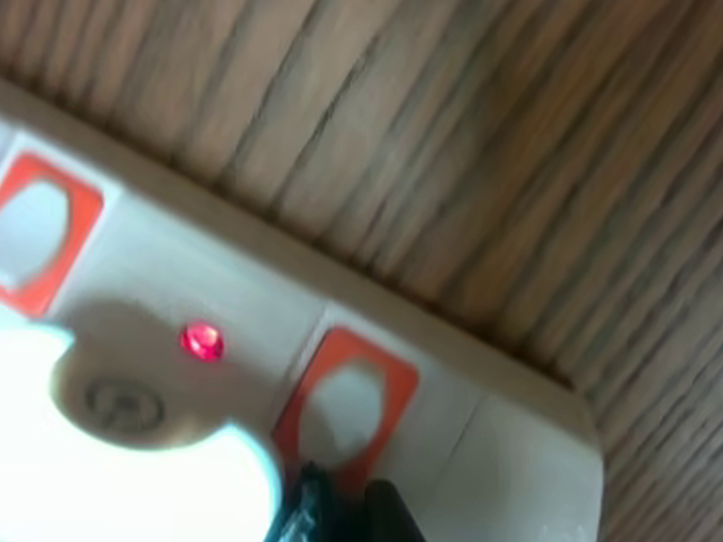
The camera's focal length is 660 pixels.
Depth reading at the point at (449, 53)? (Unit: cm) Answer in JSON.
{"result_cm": 10.3}
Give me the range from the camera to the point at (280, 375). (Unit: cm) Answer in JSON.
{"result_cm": 9.7}
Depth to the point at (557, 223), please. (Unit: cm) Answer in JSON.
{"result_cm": 10.7}
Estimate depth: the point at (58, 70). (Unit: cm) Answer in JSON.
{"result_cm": 11.5}
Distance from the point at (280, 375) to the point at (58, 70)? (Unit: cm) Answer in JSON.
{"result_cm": 6.8}
